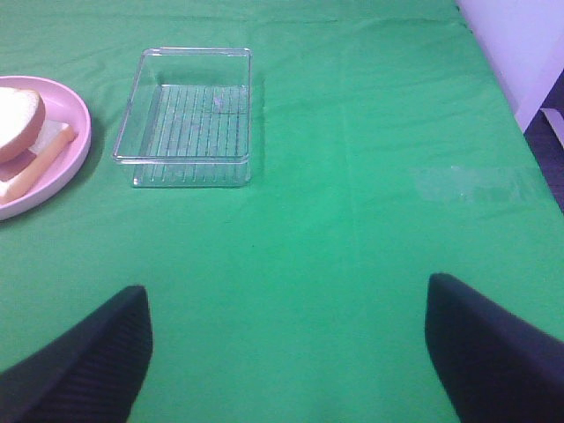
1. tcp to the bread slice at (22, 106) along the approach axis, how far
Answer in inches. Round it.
about 14 in
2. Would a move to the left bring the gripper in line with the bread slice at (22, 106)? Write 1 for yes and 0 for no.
1
